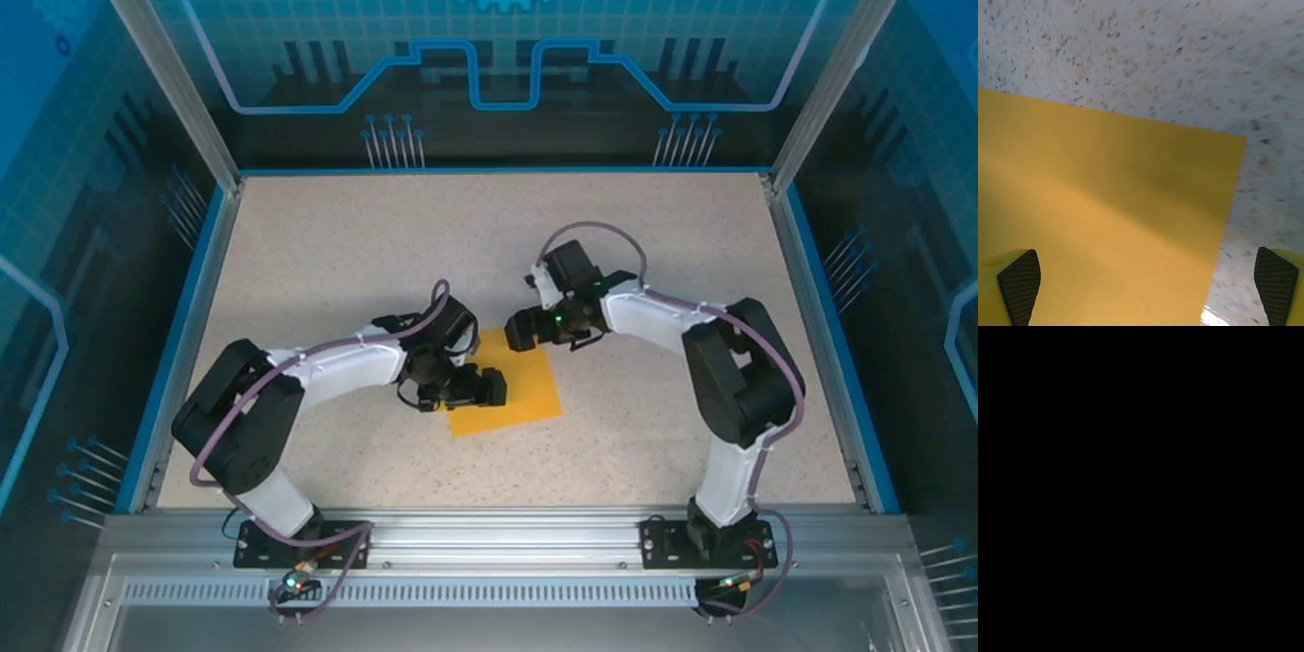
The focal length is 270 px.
the sheet @ (1080, 201) distance (gripper tips) (cm): 5.7
